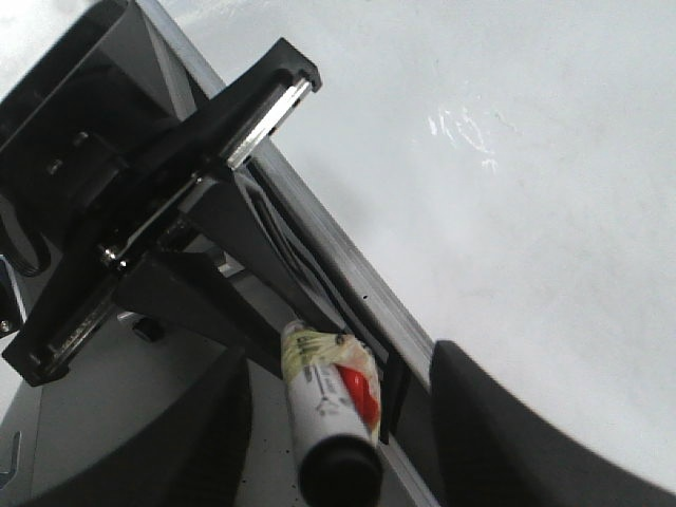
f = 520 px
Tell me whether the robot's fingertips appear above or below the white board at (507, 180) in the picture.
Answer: below
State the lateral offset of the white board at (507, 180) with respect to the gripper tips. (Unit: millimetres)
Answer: 87 to the right
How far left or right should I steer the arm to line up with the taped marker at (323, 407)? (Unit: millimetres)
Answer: 4 to the left
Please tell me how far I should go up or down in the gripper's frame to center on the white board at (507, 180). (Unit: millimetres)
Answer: 7 up
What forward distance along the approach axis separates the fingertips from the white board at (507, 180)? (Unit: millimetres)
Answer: 161
